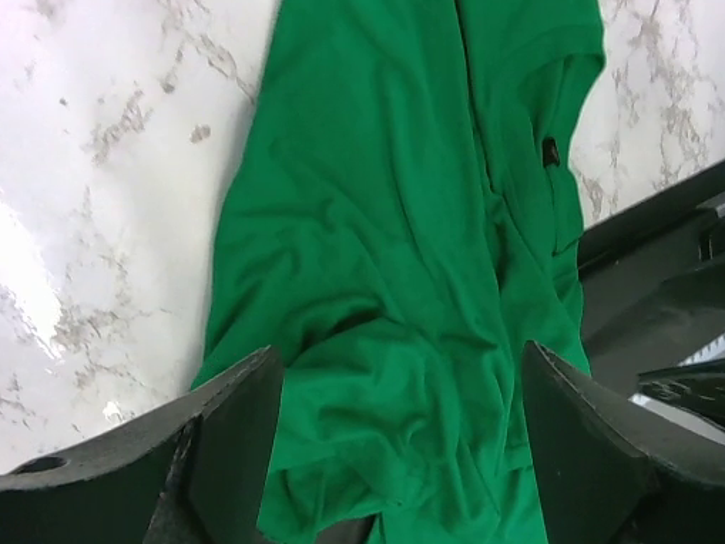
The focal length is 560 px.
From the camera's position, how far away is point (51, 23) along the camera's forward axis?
25.4 cm

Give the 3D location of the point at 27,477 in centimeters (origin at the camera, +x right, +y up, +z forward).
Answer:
(-4.0, -2.4, 6.8)

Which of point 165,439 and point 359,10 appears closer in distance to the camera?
point 165,439

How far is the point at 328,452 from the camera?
12.20 inches

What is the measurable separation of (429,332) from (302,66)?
0.165 metres

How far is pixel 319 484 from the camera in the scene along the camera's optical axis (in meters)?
0.317

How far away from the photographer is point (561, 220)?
14.67 inches

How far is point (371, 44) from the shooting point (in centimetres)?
30.3

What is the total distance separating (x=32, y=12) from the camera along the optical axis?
0.250m

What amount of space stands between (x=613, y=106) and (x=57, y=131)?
340 mm

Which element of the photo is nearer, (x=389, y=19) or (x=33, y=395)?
(x=33, y=395)

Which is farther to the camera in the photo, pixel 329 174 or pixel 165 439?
pixel 329 174

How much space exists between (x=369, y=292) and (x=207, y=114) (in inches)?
4.96

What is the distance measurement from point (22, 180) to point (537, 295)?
283 mm

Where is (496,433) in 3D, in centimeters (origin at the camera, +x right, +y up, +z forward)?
(8.5, -10.2, 34.5)

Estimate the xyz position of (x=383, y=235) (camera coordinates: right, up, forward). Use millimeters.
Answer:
(13, 21, 322)

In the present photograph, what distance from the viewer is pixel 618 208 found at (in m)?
0.399

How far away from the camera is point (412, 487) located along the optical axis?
341mm

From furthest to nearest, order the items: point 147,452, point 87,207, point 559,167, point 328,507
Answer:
point 559,167 → point 328,507 → point 87,207 → point 147,452

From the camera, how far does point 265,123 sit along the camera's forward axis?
0.949 feet

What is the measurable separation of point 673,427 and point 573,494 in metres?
0.024

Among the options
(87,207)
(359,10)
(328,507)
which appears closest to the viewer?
(87,207)

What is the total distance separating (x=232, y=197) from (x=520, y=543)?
0.318 meters
